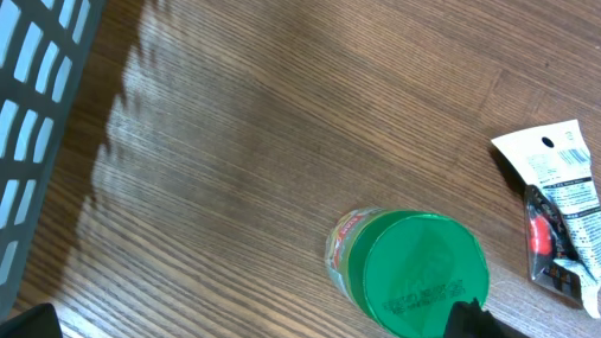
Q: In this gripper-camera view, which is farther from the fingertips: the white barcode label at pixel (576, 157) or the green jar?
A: The white barcode label.
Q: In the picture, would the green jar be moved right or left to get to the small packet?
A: Right.
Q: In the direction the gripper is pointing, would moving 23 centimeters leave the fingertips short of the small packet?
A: No.
